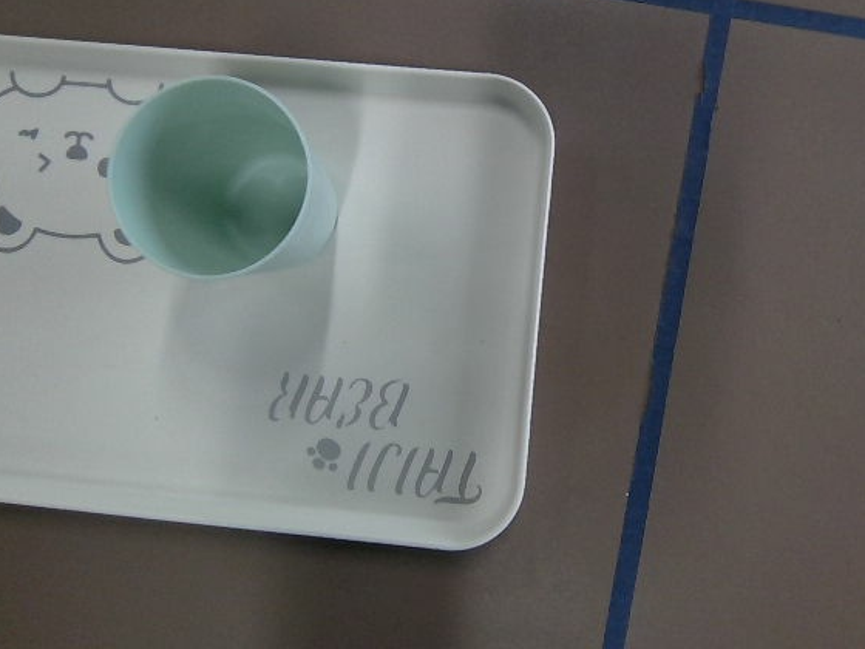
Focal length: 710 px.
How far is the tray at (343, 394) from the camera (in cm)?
34.1
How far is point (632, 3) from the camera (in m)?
0.350
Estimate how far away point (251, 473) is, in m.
0.341
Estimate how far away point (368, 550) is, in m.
0.338
